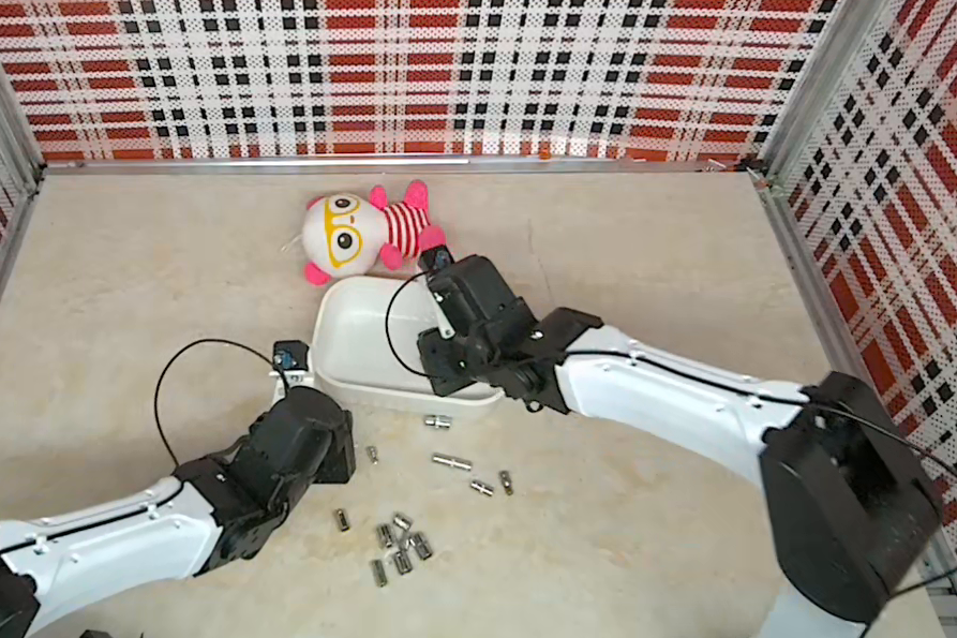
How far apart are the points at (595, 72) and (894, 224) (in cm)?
44.0
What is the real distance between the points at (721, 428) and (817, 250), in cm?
80.5
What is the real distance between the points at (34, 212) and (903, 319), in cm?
121.4
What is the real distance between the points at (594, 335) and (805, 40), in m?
0.726
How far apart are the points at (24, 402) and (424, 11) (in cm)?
73.7
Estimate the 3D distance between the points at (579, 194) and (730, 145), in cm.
27.8
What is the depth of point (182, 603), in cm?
82.9
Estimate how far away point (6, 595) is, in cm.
43.8
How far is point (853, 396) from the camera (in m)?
0.493
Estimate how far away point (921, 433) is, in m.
0.960
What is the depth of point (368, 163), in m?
1.313
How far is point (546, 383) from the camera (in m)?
0.640
